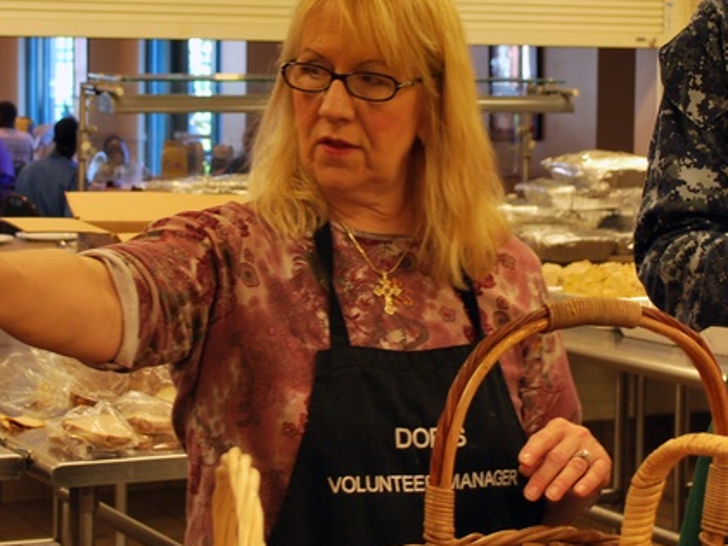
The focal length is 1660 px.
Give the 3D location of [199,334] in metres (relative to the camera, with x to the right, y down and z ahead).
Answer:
(-0.18, 0.07, 1.81)

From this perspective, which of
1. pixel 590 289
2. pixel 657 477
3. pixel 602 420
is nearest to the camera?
pixel 657 477

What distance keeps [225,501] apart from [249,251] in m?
0.67

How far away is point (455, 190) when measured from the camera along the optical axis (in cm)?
193

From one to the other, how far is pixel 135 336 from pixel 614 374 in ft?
13.8

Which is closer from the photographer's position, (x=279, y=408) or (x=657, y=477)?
(x=657, y=477)

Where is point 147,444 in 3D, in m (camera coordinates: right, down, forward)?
(-0.40, 0.32, 3.10)

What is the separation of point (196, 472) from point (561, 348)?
0.47 metres

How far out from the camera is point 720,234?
2101 mm

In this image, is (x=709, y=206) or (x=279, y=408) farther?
(x=709, y=206)

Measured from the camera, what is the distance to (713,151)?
219 centimetres

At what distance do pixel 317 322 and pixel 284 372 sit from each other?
0.07 m

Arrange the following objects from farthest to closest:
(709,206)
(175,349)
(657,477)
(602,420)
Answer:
(602,420) > (709,206) > (175,349) > (657,477)

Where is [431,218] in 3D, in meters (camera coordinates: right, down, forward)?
(0.08, -0.06, 1.92)

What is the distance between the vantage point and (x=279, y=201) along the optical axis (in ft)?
6.23

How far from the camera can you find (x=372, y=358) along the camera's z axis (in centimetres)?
183

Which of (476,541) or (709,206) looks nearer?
(476,541)

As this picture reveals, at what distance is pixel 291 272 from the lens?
1837 millimetres

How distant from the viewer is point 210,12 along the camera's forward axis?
21.8ft

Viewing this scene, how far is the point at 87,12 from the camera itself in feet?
21.0

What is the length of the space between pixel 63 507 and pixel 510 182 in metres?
4.89

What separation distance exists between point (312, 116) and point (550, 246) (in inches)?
145

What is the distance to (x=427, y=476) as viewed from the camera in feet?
5.78
